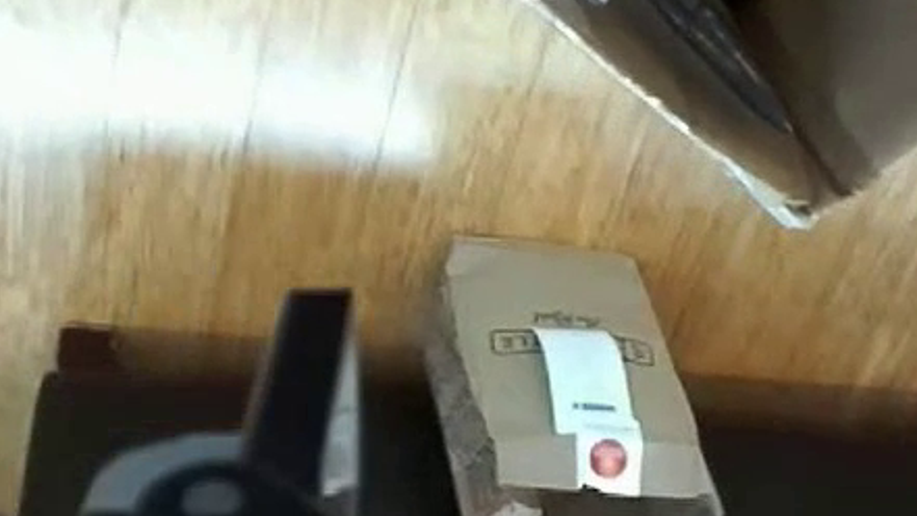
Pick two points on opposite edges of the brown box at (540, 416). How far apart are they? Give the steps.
True span: about 23.9 cm
Edges: (445, 439), (679, 384)
Apparent span = sqrt((679 - 445)^2 + (439 - 384)^2) = 240 px
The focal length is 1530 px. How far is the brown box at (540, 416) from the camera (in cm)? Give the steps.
Distance from the camera = focal length * true span / apparent span = 1530 * 23.9 / 240 = 152.4 cm
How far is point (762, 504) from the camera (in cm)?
166.7
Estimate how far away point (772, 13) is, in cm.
37.4
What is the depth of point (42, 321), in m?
1.665
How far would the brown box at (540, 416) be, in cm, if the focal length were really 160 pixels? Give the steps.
Distance from the camera = focal length * true span / apparent span = 160 * 23.9 / 240 = 15.9 cm
